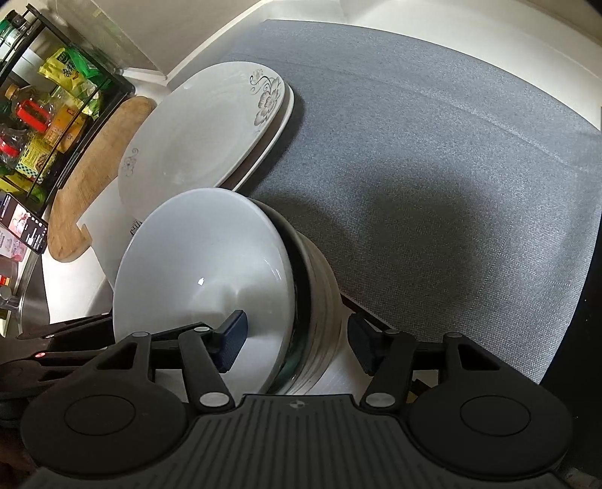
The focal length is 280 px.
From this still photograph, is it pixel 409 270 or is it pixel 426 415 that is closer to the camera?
pixel 426 415

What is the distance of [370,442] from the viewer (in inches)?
1.72

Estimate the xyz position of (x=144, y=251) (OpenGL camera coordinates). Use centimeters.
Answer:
(-7.7, 0.0, -12.8)

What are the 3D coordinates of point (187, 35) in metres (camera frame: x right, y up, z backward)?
(-0.152, 0.303, -0.288)

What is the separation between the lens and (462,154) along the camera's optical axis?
178mm

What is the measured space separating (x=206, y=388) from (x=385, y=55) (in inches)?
12.42

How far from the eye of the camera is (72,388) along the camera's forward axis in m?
0.047

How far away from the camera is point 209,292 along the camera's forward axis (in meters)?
0.151

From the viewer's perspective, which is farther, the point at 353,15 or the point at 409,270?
the point at 353,15

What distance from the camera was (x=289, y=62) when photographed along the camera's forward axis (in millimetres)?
277

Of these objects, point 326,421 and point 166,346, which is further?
point 166,346

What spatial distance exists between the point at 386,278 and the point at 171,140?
266 millimetres

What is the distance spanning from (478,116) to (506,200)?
0.081 metres

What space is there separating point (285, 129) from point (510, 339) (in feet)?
0.820

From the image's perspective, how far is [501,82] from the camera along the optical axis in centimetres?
17.7

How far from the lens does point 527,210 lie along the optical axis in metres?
0.147

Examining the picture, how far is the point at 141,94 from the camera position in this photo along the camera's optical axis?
1.445ft

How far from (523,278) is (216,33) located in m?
0.460

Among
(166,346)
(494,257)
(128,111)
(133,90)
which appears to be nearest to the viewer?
(166,346)

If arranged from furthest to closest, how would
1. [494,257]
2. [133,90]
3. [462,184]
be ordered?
[133,90], [462,184], [494,257]

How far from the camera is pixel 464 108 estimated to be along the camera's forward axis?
7.35 inches

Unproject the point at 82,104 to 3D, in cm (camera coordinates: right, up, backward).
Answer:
(-50.6, 35.0, -45.3)

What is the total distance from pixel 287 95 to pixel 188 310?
189 mm
